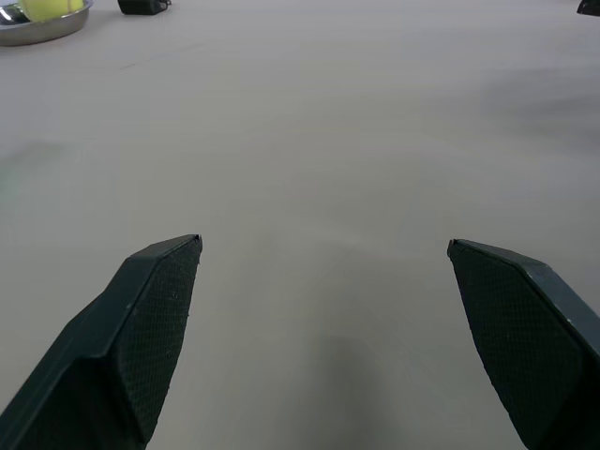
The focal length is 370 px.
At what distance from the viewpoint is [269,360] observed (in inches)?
4.70

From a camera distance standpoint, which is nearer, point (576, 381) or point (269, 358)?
point (576, 381)

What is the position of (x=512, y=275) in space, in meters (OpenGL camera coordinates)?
(0.043, -0.010, -0.074)

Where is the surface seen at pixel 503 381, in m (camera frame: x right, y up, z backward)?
(0.041, -0.031, -0.073)

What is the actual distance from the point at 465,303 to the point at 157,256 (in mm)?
75

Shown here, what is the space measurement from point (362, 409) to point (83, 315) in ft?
0.264

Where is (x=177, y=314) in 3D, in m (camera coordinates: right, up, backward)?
(-0.026, -0.019, -0.079)

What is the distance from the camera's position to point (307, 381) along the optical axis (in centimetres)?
11.6

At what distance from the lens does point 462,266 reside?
94 millimetres

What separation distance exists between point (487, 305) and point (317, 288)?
2.67 inches

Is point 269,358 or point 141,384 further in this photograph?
point 269,358

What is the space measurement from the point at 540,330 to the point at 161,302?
70 mm

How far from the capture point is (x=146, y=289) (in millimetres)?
67

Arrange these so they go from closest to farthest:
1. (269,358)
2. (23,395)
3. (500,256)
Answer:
(23,395), (500,256), (269,358)

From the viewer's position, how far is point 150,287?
0.222 feet

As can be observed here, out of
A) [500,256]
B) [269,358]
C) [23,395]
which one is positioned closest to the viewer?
[23,395]

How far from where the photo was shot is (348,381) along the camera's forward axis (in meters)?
0.115

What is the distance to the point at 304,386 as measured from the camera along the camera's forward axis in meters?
0.114

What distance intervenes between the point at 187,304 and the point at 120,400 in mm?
31

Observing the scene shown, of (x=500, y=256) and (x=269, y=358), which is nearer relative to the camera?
(x=500, y=256)

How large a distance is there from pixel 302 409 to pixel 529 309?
2.77 inches

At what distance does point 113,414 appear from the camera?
0.060 meters

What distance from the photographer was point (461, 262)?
9.4 cm
